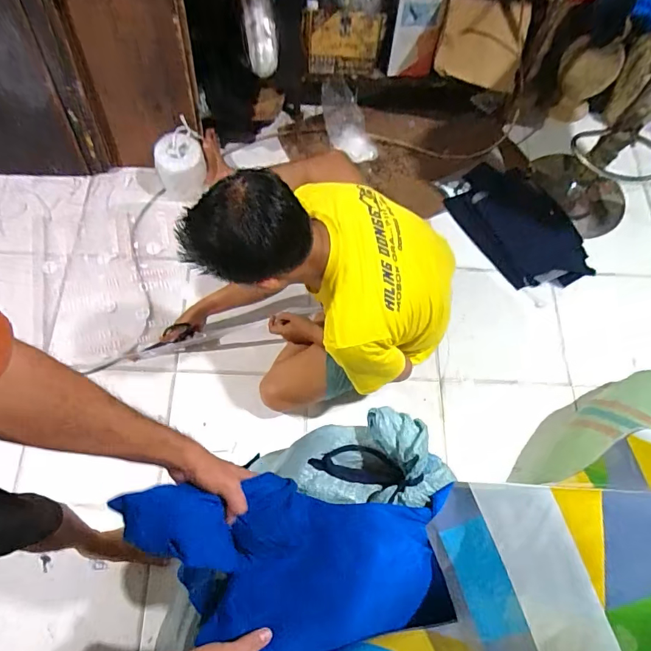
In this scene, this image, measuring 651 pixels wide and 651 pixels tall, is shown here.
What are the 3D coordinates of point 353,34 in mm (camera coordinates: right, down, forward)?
(76, -911, 1580)

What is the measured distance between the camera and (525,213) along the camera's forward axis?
167.8 cm

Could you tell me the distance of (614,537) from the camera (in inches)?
18.40

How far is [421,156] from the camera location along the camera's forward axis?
70.34 inches

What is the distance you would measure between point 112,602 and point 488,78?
2.062 meters

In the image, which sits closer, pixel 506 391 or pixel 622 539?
pixel 622 539

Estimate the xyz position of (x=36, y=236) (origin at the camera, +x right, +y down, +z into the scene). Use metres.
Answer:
(-1.013, -0.292, 1.506)

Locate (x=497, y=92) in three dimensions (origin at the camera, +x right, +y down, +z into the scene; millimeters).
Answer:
(618, -824, 1801)

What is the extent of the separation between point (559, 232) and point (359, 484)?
4.561 ft

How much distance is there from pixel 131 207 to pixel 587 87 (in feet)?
5.685

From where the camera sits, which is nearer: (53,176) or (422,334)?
(422,334)

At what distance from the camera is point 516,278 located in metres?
1.554

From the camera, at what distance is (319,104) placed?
1846 mm

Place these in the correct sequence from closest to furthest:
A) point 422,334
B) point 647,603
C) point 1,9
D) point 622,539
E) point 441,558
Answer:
point 647,603 → point 622,539 → point 441,558 → point 422,334 → point 1,9

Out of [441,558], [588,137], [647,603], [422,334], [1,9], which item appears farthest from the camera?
[588,137]

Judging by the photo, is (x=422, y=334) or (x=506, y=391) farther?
(x=506, y=391)

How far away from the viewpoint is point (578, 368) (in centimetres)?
139.8

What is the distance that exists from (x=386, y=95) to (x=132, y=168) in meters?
0.979

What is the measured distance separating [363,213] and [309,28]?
999 millimetres

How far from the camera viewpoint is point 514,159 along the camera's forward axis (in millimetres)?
1772

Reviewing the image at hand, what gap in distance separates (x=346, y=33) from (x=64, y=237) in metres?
1.160

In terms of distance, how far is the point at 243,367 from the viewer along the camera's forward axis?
1.307 metres

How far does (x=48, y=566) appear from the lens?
1.000 m
